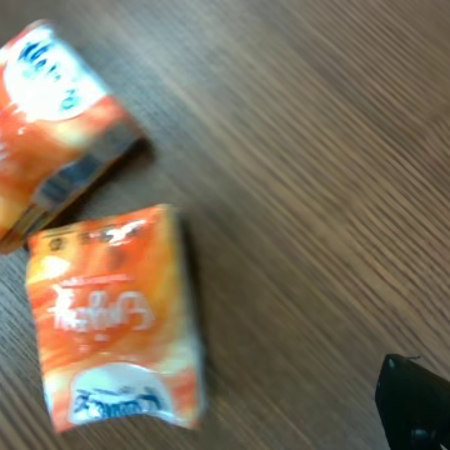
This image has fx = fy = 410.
With respect to the gripper tips, the lateral displacement of the orange Kleenex tissue pack at pixel (106, 283) is 23 mm to the left.
Only counting the approach direction, the orange Kleenex tissue pack at pixel (106, 283) is forward of the fingertip plane by 34 mm.
